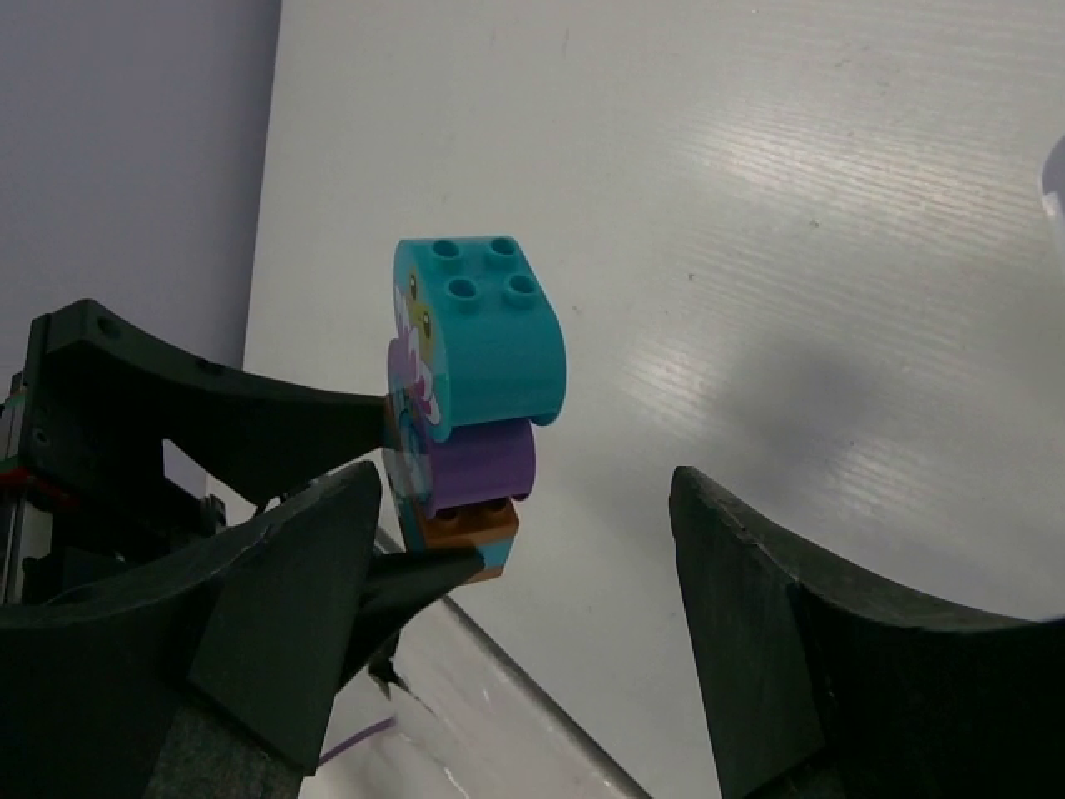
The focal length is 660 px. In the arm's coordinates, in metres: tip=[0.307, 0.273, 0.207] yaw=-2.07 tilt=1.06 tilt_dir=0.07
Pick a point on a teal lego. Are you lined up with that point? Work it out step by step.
Teal lego: at (478, 328)
Going straight down, the gripper lands at: (834, 423)
Error right in the image ~ -0.018 m
Error up in the image ~ 0.035 m
Image right, in the arm's axes = (cos(yaw), sin(yaw)) = (cos(-2.07), sin(-2.07)) = (-0.479, -0.878)
Image up, in the arm's axes = (-sin(yaw), cos(yaw)) = (0.878, -0.479)
Move = error right * image right + error up * image up = -0.018 * (-0.479, -0.878) + 0.035 * (0.878, -0.479) = (0.039, -0.001) m
Target = tip + move = (0.307, 0.273) + (0.039, -0.001) = (0.346, 0.272) m
Length of the move = sqrt(0.039**2 + (-0.001)**2) = 0.039 m
Lined up (within 0.02 m)? 0.039 >= 0.02, so no
